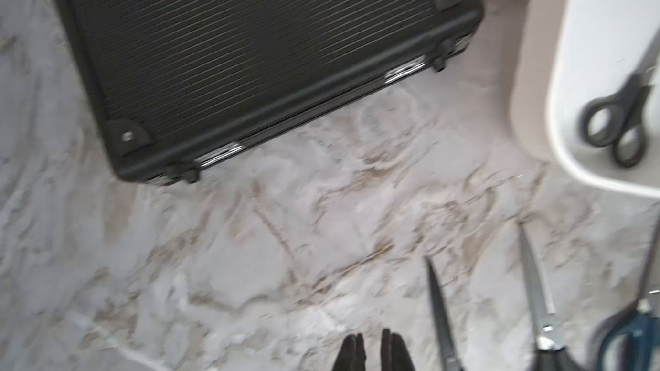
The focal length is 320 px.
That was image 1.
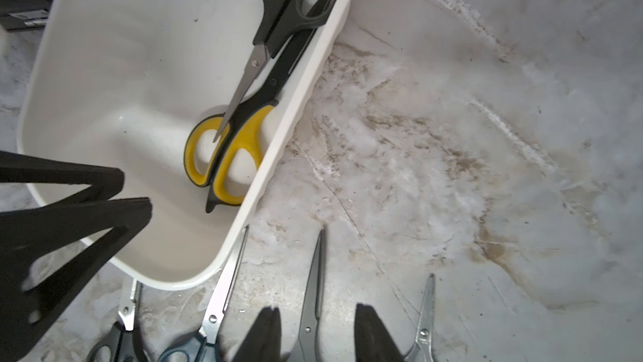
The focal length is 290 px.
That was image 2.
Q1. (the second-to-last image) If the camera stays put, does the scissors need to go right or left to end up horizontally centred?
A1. left

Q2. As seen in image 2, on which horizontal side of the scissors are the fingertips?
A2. right

